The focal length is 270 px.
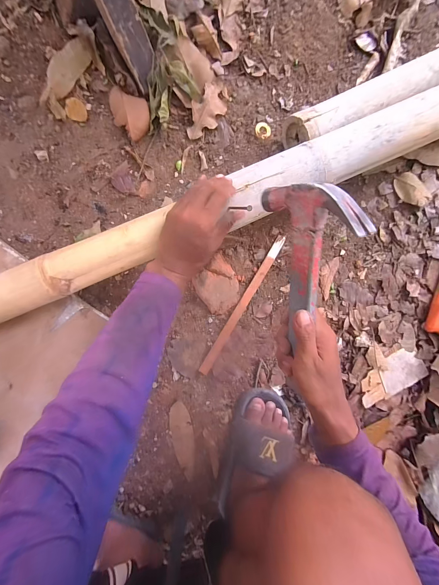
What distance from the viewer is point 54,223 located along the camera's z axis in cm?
48.6

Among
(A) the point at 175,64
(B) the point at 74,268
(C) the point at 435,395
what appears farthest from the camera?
(C) the point at 435,395

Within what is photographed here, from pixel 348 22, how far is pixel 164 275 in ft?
2.047

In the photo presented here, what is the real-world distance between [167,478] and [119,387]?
355 mm

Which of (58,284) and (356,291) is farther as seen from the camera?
(356,291)

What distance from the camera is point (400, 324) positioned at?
1.813 feet

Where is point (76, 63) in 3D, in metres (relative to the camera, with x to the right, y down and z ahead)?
(-0.260, -0.415, 0.465)

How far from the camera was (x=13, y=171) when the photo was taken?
0.474m

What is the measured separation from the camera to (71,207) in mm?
485

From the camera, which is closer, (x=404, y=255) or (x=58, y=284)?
(x=58, y=284)

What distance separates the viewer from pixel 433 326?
537mm

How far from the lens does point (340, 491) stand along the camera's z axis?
21.1 centimetres

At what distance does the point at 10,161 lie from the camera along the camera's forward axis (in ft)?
1.551

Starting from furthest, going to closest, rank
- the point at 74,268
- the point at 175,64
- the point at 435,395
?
the point at 435,395 > the point at 175,64 > the point at 74,268

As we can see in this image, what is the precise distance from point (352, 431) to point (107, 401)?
0.281 m

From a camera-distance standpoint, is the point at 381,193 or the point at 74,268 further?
the point at 381,193

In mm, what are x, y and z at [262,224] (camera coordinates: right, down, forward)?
(84, -135, 521)

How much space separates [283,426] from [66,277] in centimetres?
46.7

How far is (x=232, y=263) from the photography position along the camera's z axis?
0.513 meters

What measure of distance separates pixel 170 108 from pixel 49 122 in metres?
0.224

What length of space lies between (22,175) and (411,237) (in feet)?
2.519

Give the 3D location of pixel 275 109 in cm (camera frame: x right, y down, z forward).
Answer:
(10.9, -36.1, 51.2)

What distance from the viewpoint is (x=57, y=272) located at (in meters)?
0.383
